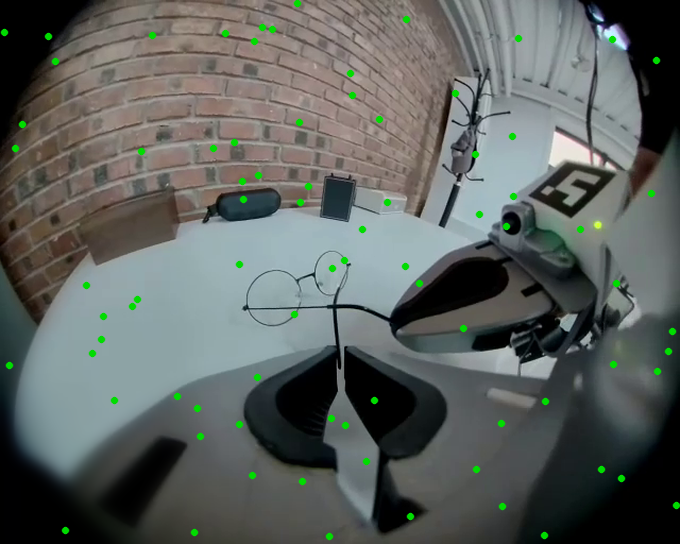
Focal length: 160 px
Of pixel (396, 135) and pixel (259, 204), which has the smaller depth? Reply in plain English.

The nearer one is pixel (259, 204).

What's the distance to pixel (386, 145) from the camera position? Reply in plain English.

Maybe 0.664 metres.

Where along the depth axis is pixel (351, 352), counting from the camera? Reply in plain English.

Close to 0.096 metres.

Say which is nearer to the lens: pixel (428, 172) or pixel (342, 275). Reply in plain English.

Pixel (342, 275) is nearer the lens.

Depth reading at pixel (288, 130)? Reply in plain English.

Its depth is about 0.377 metres.

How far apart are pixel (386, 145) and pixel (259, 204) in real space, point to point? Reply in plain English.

Close to 0.695 metres.

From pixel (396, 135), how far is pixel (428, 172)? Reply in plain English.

Approximately 0.642 metres.

